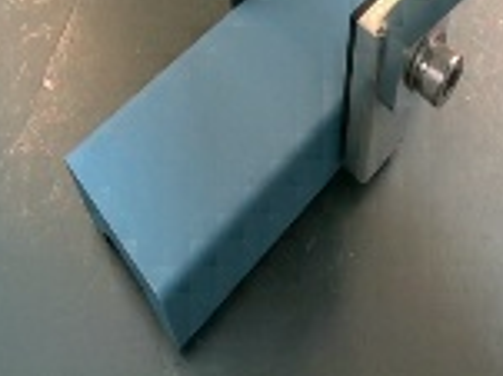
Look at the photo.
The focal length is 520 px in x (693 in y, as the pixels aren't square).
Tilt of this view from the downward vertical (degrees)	32 degrees
